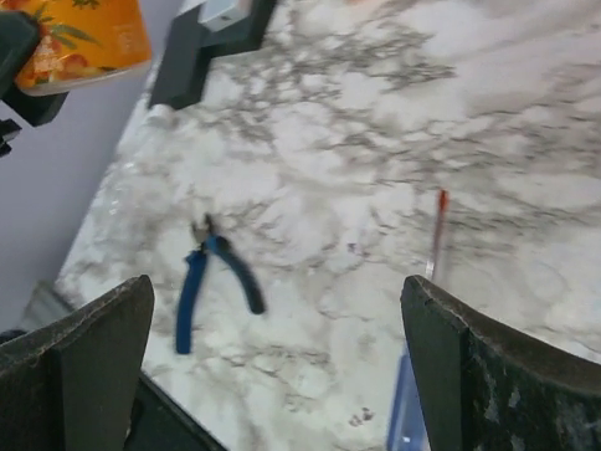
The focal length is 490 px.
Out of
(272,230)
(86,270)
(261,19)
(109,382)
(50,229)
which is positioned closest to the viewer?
(109,382)

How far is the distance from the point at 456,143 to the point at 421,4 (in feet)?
0.539

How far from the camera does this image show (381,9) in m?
0.498

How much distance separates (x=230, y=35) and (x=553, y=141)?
0.431m

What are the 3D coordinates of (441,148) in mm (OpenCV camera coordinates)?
(115, -63, 399)

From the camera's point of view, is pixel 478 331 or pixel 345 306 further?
pixel 345 306

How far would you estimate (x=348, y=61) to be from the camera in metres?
0.503

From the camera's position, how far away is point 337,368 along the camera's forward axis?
0.393 metres

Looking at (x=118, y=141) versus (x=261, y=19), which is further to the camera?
(x=118, y=141)

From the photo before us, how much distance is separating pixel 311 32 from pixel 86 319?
51.7 cm

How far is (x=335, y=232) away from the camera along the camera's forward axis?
43.9 centimetres

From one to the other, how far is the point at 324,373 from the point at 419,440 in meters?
0.097

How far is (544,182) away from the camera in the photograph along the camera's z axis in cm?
33.8

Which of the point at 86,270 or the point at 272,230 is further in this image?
the point at 86,270

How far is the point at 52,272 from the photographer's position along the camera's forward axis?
80.6 cm

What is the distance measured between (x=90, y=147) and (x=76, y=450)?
31.09 inches

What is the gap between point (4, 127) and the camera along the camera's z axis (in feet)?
0.879

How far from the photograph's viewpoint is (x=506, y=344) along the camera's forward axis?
0.295ft

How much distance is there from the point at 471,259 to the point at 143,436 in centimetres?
38.4

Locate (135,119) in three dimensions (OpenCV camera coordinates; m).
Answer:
(-0.263, -0.169, 0.770)

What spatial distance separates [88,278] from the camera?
2.293ft

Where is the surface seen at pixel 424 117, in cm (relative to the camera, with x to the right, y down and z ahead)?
(10.7, -9.3, 42.0)

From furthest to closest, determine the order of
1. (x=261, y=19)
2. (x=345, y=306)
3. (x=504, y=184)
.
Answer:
(x=261, y=19) → (x=345, y=306) → (x=504, y=184)
